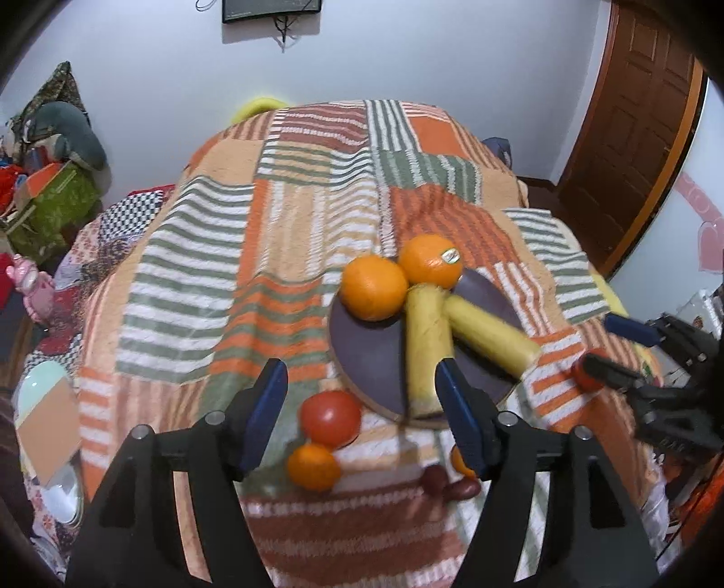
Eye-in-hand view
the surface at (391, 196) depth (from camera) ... 391mm.
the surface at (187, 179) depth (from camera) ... 340mm.
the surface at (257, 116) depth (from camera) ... 451mm.
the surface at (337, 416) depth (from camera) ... 176mm.
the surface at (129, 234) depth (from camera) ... 528mm.
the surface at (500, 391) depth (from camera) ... 207mm.
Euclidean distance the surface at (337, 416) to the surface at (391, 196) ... 317mm.
